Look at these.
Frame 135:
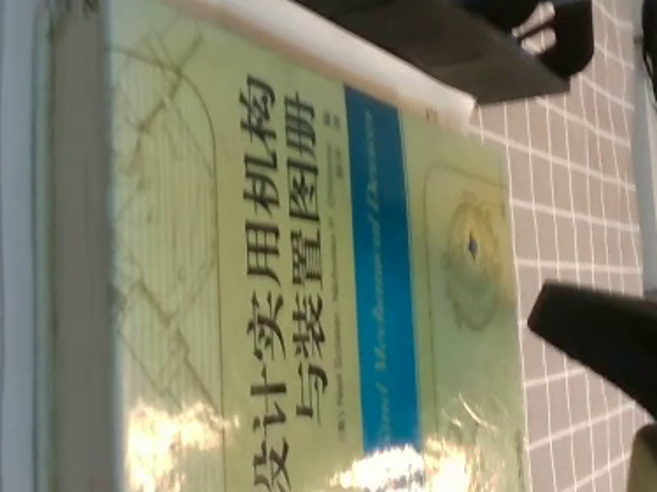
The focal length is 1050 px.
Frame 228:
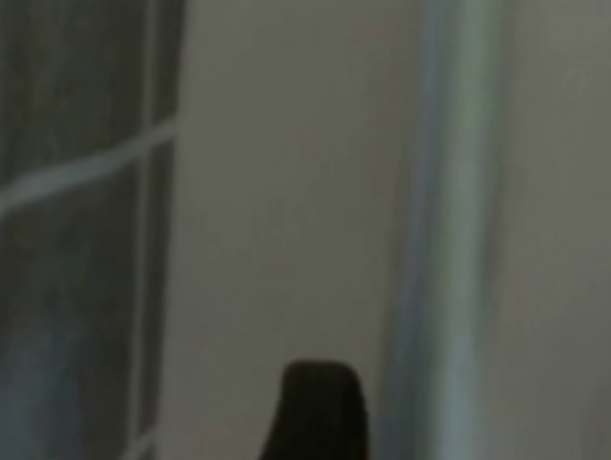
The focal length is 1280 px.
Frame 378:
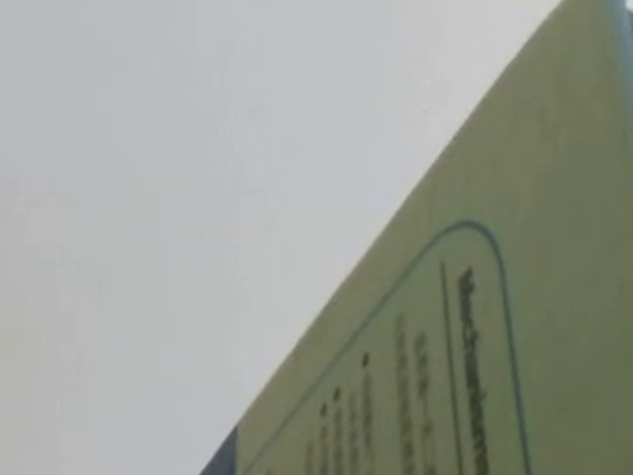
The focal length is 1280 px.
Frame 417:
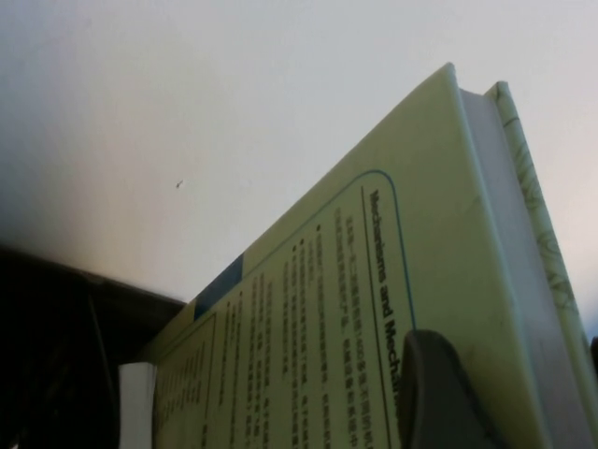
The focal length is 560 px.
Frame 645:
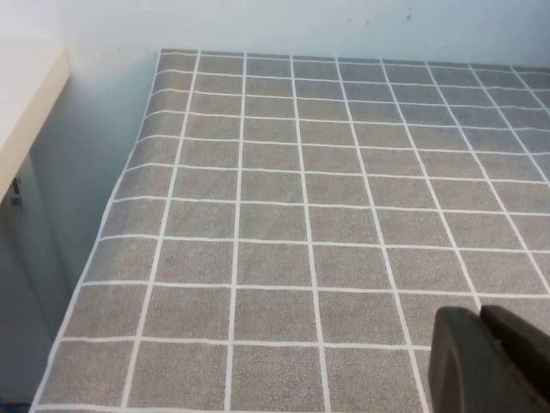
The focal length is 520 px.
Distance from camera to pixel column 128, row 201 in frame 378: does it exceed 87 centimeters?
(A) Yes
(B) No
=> (B)
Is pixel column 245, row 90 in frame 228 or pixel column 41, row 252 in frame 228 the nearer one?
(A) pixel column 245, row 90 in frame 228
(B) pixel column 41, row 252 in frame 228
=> (B)
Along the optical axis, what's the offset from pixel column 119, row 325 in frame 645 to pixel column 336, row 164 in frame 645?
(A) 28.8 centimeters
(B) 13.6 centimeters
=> (B)
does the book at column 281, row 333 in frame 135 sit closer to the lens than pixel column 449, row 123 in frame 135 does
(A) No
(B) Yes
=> (B)
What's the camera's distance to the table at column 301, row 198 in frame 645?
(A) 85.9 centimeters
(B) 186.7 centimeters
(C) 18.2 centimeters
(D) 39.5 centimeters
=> (D)
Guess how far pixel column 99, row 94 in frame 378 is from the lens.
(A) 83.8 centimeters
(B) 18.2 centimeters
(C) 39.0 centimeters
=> (C)
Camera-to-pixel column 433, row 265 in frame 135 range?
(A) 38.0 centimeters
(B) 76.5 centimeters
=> (A)
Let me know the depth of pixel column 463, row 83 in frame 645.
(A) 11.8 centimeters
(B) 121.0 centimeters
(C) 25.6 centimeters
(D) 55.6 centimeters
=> (D)
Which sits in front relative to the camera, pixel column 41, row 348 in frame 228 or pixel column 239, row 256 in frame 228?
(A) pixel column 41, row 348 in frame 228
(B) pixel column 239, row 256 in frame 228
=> (A)
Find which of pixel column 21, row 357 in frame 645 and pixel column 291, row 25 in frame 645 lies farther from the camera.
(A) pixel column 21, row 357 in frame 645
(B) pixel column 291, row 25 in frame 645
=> (A)
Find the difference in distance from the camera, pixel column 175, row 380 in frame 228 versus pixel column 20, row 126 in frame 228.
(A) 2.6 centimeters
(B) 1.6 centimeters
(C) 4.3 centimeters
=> (C)
